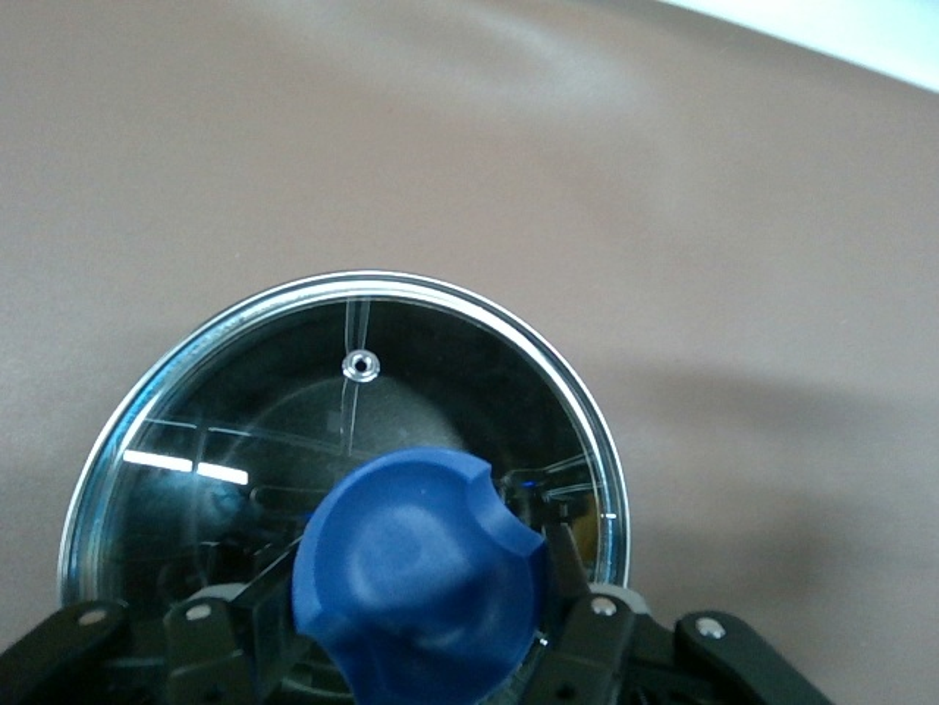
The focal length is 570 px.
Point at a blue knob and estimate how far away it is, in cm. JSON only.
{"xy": [418, 576], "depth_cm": 13.1}
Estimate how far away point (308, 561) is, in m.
0.12
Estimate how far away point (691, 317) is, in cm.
32.8
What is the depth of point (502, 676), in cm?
12.6
